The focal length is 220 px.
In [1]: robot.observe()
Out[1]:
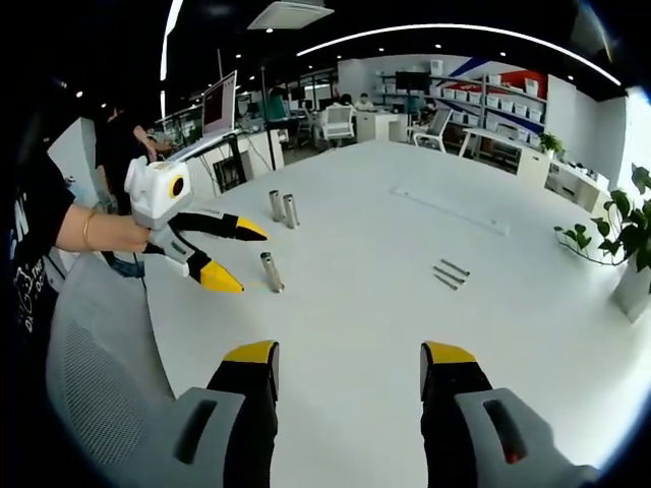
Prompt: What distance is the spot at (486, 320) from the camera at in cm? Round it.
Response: Approx. 22 cm.

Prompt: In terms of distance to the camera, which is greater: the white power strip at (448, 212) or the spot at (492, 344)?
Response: The white power strip at (448, 212).

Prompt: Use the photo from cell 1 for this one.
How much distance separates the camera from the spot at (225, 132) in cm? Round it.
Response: Approx. 62 cm.

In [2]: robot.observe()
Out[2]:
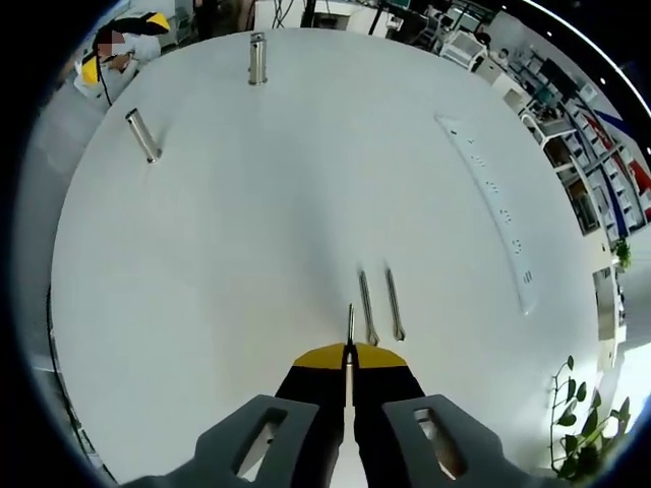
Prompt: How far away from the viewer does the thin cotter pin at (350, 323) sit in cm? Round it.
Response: Approx. 13 cm.

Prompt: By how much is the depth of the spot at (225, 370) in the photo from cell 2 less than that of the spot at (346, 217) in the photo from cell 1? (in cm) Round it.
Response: 32 cm.

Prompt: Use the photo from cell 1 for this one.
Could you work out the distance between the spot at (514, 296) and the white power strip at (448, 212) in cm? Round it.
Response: Approx. 24 cm.

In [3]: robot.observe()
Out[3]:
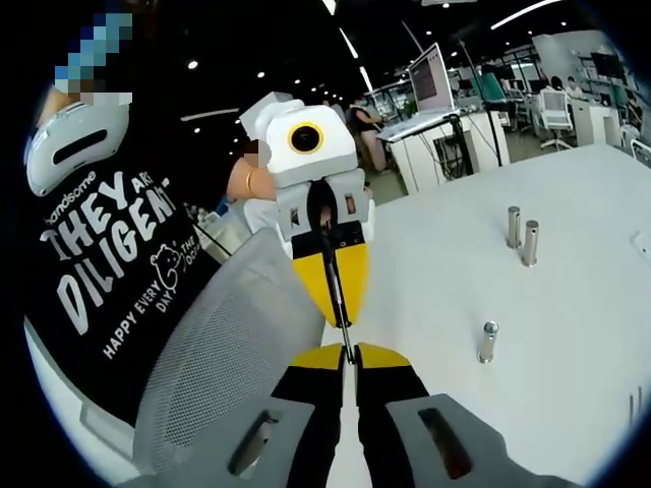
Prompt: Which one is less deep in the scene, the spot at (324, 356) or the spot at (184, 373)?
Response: The spot at (324, 356).

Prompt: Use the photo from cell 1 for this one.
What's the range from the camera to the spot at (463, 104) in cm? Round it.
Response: Approx. 355 cm.

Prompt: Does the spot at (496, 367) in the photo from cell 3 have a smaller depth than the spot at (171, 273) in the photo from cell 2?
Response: Nope.

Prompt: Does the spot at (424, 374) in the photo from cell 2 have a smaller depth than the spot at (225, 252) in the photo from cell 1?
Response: Yep.

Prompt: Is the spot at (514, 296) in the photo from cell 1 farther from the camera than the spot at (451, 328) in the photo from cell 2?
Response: Yep.

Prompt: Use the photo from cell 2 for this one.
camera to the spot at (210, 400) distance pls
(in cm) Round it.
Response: Approx. 10 cm.

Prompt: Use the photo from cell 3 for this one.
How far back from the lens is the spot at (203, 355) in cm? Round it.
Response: Approx. 21 cm.

